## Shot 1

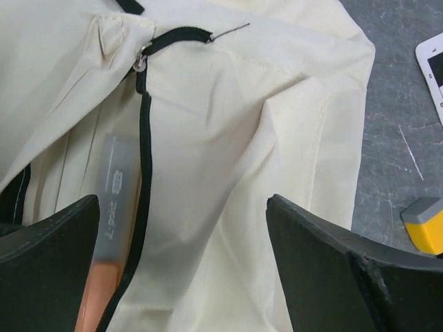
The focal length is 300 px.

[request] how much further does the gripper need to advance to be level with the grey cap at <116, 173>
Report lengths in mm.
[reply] approx. 25 mm
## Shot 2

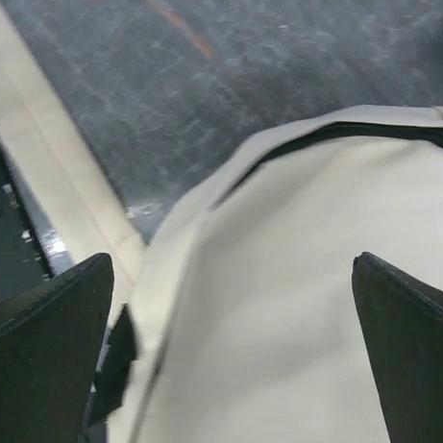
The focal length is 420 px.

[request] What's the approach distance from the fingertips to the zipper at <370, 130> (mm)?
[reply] approx. 119 mm
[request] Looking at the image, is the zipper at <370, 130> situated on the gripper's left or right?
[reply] right
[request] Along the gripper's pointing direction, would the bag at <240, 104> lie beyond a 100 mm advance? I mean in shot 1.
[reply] no
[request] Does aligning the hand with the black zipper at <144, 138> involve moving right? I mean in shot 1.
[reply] no
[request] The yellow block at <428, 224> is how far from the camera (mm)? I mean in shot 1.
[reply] approx. 306 mm
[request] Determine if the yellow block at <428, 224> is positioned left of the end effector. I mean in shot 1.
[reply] no
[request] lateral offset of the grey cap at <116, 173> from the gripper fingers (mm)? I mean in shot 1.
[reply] 38 mm to the left
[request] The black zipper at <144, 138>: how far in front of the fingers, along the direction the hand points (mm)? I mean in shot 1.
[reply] approx. 44 mm
